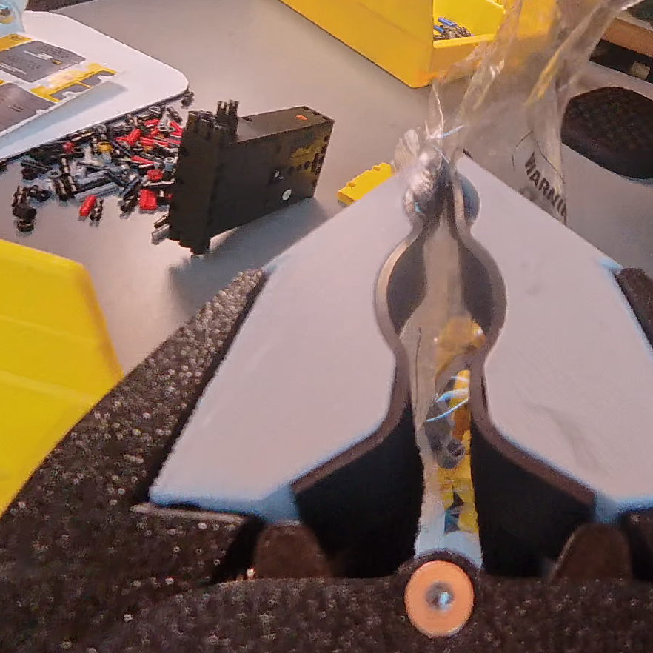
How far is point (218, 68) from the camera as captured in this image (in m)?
0.512

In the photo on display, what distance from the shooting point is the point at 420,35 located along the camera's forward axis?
501 mm

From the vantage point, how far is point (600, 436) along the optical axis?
6.9 centimetres

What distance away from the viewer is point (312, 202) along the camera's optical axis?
402 millimetres

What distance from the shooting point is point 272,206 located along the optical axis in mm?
372

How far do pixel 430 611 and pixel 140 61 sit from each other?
0.522m

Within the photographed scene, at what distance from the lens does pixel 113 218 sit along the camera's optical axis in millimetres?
368

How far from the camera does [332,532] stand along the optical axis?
0.247 ft

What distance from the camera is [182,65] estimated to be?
50.6 cm

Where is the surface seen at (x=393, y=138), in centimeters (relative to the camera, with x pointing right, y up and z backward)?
(5.7, 15.8, -47.4)

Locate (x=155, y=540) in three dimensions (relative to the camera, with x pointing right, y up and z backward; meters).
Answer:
(-0.016, -0.020, -0.070)

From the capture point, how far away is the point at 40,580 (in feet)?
0.227

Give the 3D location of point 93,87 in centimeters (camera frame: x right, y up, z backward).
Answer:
(-16.2, 17.7, -45.2)
